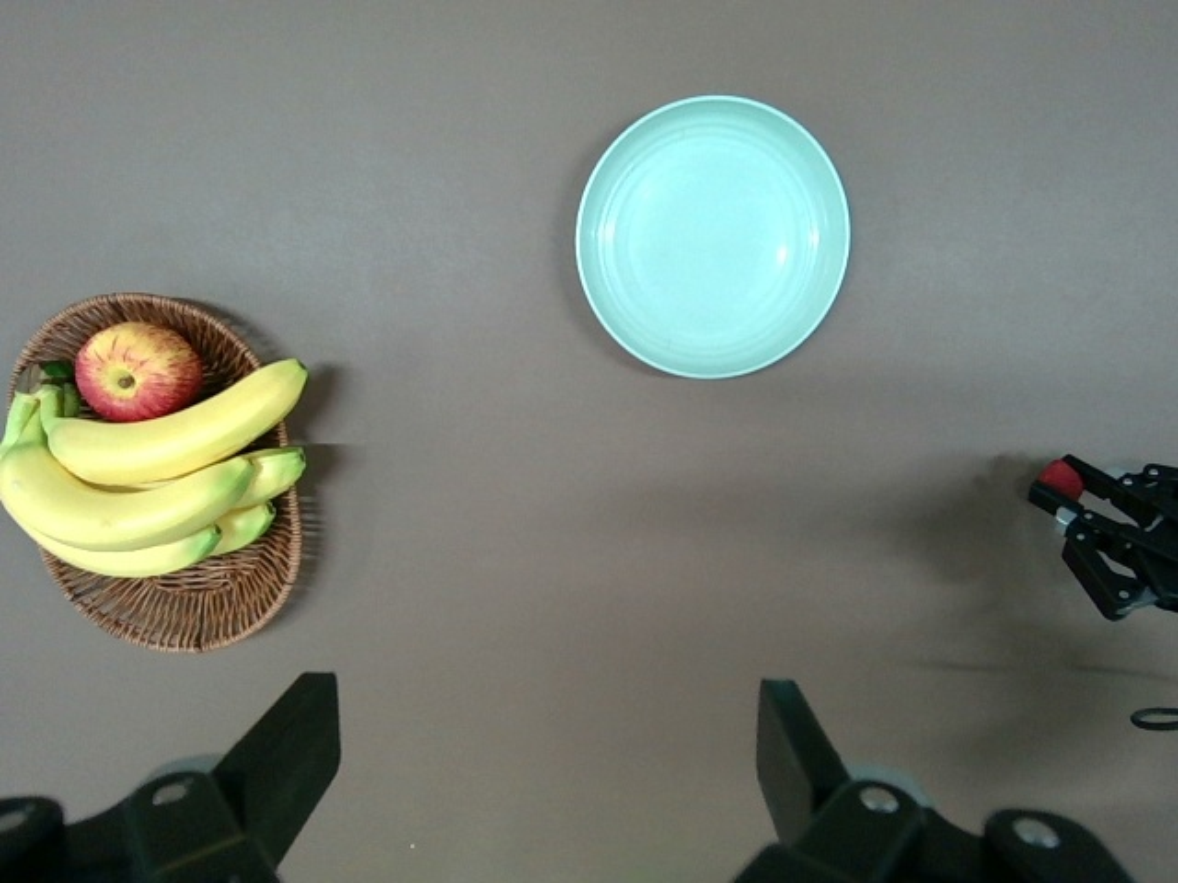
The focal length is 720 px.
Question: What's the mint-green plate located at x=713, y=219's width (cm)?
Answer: 19.7 centimetres.

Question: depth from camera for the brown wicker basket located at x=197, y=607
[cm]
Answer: 57.2 centimetres.

